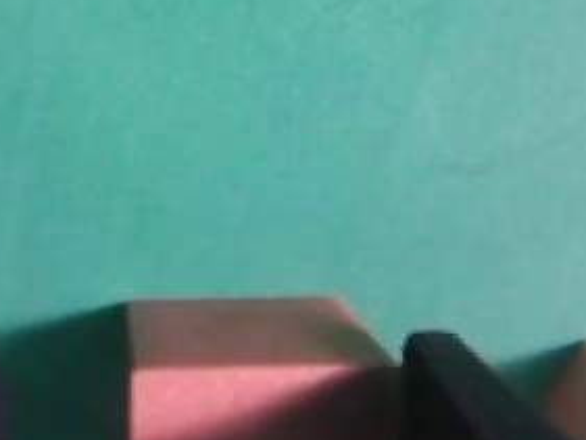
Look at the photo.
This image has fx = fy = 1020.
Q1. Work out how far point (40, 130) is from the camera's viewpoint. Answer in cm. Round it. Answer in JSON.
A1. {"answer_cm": 14}

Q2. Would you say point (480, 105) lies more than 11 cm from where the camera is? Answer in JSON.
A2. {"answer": true}

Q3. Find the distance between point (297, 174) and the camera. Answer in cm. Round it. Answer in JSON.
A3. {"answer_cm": 14}

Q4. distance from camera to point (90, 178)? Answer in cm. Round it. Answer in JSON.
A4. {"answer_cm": 14}

